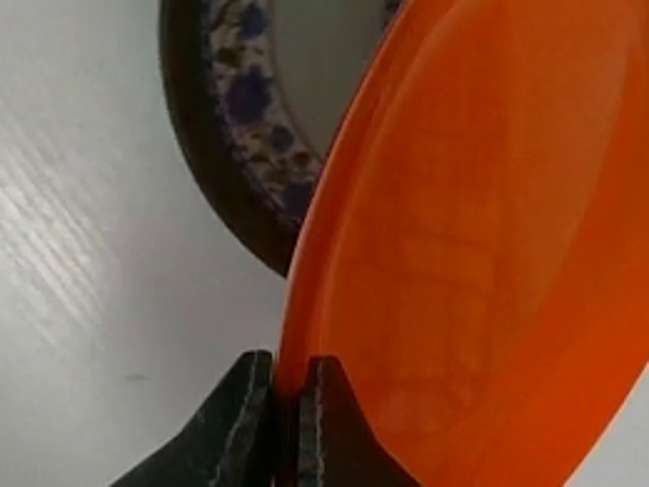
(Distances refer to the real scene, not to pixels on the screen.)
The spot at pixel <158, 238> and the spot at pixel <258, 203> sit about 1.3 in from each other.
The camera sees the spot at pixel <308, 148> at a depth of 9.0 in.
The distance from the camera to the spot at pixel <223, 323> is 10.2 in.
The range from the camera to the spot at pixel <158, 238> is 9.6 in.
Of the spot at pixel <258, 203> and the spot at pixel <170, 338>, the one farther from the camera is the spot at pixel <170, 338>.
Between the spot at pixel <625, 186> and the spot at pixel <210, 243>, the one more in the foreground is the spot at pixel <625, 186>.
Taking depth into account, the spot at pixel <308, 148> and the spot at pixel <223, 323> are 2.3 in apart.
